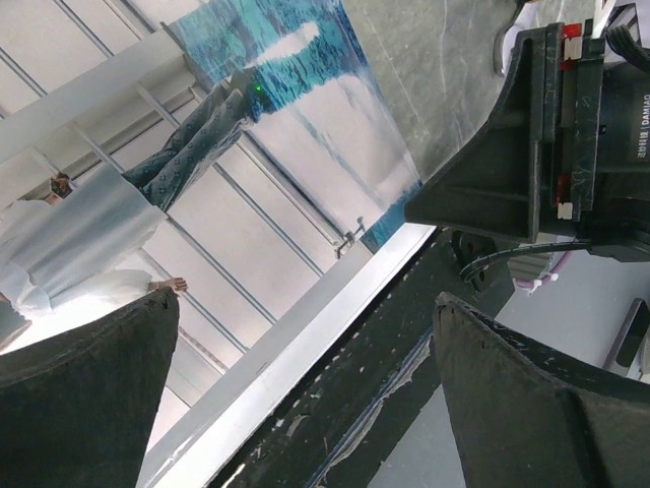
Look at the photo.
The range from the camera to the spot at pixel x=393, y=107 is 311 mm.
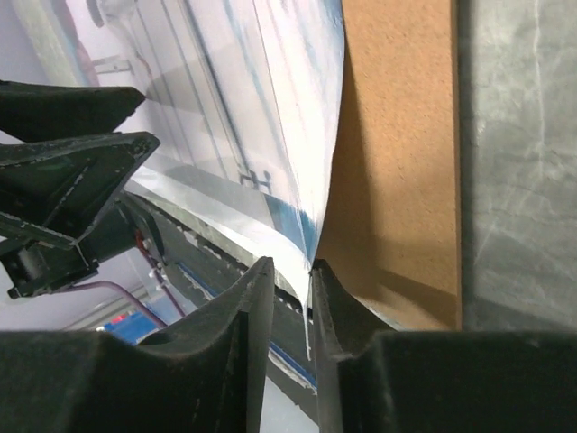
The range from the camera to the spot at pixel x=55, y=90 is 252 mm.
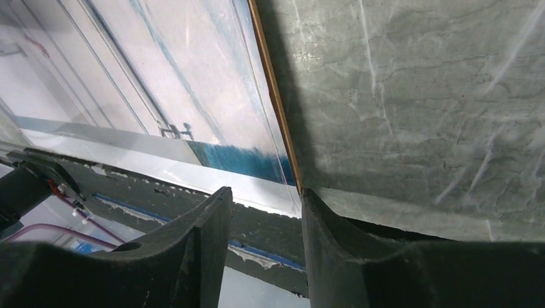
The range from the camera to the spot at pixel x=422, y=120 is 104 mm.
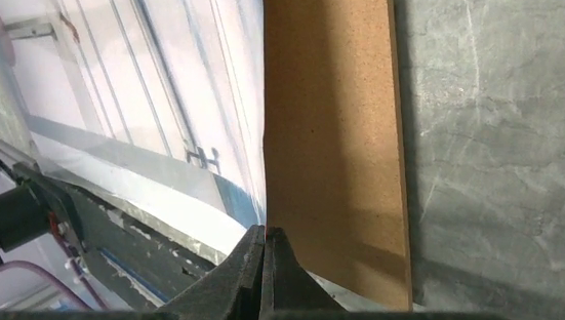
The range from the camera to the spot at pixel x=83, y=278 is 549 mm.
